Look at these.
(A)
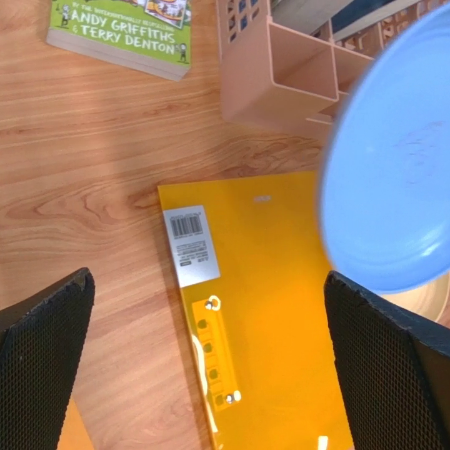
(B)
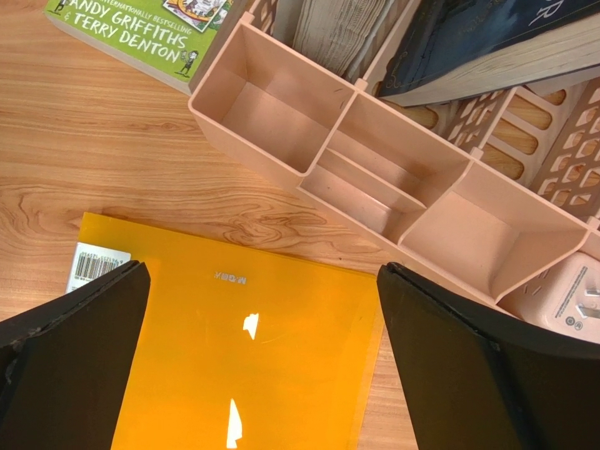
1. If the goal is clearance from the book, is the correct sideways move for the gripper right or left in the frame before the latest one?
right
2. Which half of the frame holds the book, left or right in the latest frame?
right
